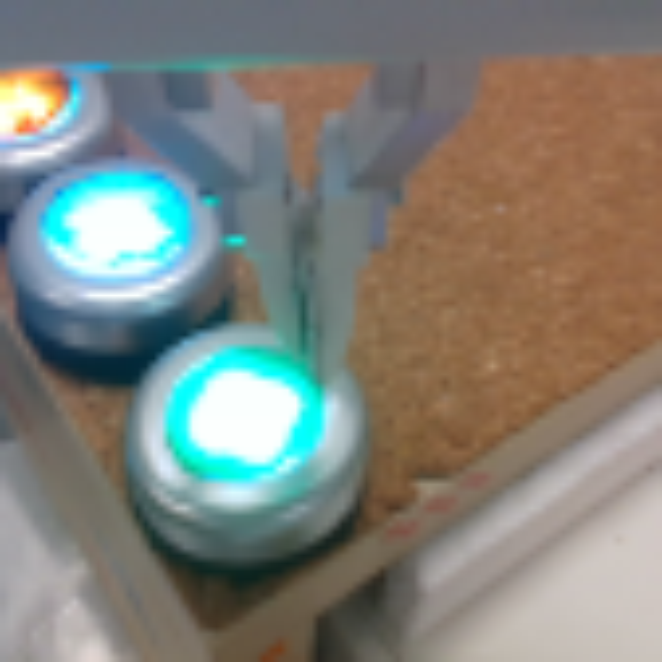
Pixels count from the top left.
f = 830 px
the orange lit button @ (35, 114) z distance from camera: 0.290 m
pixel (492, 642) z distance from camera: 0.338 m
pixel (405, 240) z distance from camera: 0.316 m
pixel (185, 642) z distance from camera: 0.267 m
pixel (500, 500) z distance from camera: 0.302 m
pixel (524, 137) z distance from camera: 0.355 m
